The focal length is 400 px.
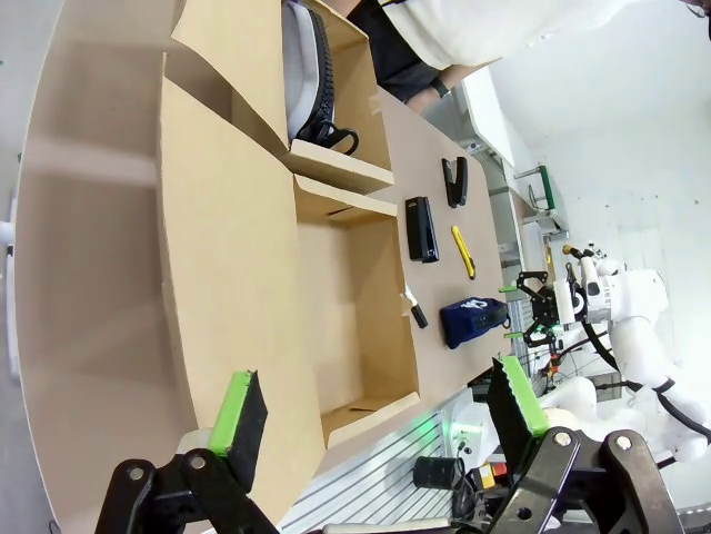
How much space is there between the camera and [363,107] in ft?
1.738

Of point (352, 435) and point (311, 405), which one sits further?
point (352, 435)

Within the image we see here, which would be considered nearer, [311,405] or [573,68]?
[311,405]

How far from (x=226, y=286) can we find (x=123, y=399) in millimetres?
159

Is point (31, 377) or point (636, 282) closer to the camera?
point (31, 377)

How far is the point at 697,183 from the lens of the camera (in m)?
2.329

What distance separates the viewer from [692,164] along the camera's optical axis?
2332mm

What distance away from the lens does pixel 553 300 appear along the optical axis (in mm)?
695

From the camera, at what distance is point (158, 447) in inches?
11.28

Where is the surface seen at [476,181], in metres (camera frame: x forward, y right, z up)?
(1.115, 0.348, 0.266)

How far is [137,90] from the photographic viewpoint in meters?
0.310

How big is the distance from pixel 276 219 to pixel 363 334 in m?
0.265

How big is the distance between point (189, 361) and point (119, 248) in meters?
0.186

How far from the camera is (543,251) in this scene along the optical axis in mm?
2166

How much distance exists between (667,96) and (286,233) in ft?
10.931

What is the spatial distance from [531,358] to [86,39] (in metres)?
2.138

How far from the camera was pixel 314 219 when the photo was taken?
0.498m

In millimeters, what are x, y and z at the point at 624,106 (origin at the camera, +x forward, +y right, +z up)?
(2411, 2063, 1284)

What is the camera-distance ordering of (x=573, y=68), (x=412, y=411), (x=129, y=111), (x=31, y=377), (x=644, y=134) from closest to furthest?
1. (x=31, y=377)
2. (x=129, y=111)
3. (x=412, y=411)
4. (x=573, y=68)
5. (x=644, y=134)

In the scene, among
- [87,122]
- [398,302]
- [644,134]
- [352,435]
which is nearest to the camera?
[87,122]

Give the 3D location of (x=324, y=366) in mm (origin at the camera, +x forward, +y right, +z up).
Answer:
(473, -38, -111)

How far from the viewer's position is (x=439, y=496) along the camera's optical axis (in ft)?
3.082

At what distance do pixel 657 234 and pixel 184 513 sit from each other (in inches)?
138.09
